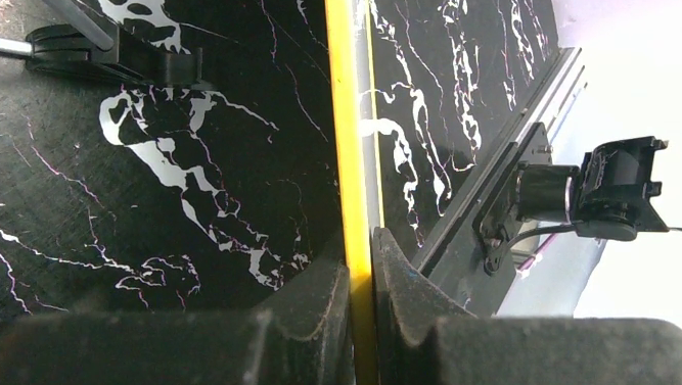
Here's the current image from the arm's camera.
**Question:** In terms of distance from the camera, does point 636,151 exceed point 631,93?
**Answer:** no

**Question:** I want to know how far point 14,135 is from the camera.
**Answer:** Seen from the camera, point 14,135 lies at a depth of 167 mm.

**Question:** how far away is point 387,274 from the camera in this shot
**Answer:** Measured from the camera, point 387,274 is 98 mm away.

